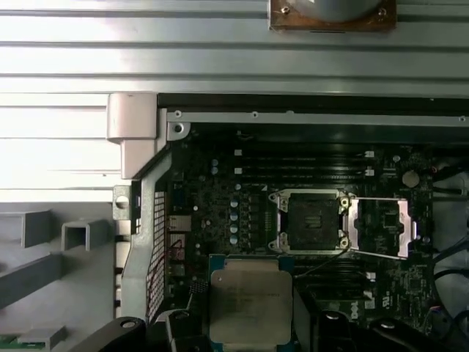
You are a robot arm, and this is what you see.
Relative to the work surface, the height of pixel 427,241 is 2 cm.
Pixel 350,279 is 2 cm above the work surface.
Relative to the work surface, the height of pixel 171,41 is 0 cm.
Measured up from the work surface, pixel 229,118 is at 17 cm.
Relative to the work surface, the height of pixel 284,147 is 2 cm.
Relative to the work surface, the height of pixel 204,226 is 2 cm.
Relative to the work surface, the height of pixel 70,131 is 0 cm.
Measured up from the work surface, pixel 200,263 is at 2 cm.
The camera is 36 cm above the work surface.
